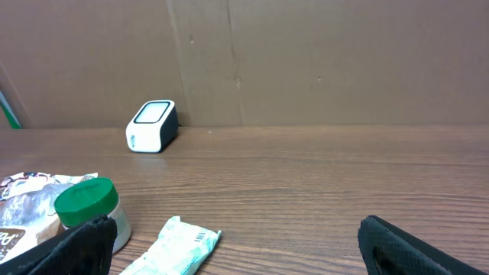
Operator: Work out where to send the fingers, relative to themselves, to reach the small barcode. In centimeters, please.
Robot: 5.2 left; 16.8 down; 15.8 forward
